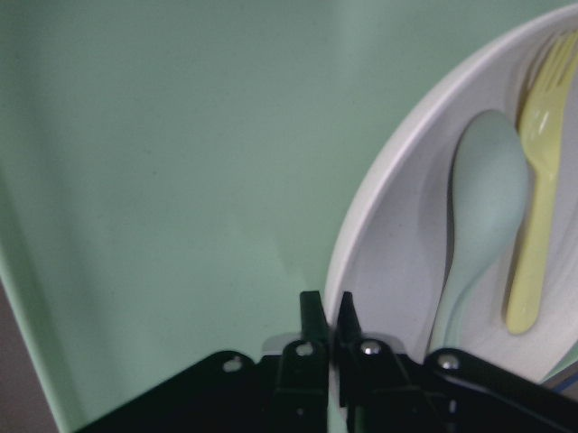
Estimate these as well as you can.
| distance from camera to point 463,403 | 3.9 inches |
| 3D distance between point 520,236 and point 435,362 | 5.0 inches |
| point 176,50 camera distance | 5.4 inches |
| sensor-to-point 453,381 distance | 3.9 inches |
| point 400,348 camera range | 8.0 inches |
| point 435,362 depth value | 4.3 inches |
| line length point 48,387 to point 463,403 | 5.3 inches |
